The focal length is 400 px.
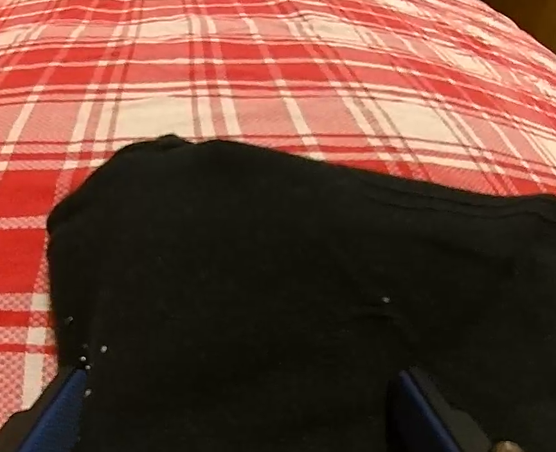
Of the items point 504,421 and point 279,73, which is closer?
point 504,421

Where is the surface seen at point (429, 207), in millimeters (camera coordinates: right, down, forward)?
(65, -9, 160)

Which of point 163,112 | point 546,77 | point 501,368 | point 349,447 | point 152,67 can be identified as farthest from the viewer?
point 546,77

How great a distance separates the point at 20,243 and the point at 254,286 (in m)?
0.106

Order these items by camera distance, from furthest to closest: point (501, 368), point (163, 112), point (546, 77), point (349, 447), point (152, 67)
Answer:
point (546, 77) → point (152, 67) → point (163, 112) → point (501, 368) → point (349, 447)

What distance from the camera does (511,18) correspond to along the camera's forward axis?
6.857ft

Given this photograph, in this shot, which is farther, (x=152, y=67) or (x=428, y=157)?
(x=152, y=67)

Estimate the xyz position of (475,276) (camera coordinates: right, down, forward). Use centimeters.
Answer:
(7.8, 1.8, 14.0)

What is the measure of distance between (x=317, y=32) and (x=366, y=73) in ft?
0.303

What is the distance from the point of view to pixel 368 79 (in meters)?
0.286

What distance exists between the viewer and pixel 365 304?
0.124 m

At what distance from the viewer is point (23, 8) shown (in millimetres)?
352

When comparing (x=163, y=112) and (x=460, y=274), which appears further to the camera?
(x=163, y=112)

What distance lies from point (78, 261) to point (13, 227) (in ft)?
0.187

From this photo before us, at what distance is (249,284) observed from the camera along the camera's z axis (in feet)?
0.377

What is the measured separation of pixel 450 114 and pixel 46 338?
29.1cm

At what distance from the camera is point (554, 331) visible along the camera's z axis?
0.132 meters

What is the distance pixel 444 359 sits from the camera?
12.0cm

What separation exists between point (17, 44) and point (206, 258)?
12.78 inches

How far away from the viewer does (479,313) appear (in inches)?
5.21

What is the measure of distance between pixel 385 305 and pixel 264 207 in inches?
2.02

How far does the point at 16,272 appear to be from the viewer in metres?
0.133

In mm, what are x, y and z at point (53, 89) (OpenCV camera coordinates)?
(-150, -98, 227)
